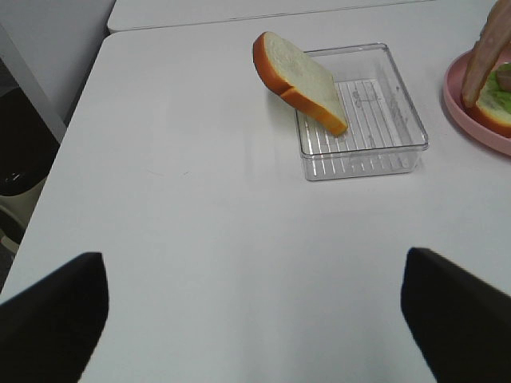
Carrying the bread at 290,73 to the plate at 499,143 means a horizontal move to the right in the frame.
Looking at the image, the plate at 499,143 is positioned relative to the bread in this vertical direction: down.
